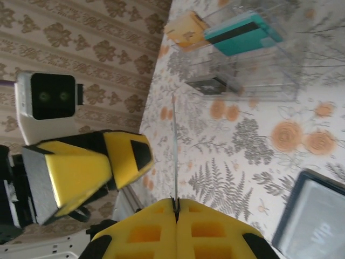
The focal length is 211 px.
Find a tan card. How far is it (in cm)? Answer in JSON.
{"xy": [186, 30], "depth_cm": 33.8}
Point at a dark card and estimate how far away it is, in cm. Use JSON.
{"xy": [207, 85], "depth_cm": 37.1}
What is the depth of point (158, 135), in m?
0.590
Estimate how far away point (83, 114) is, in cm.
68.6
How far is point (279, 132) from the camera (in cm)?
28.5
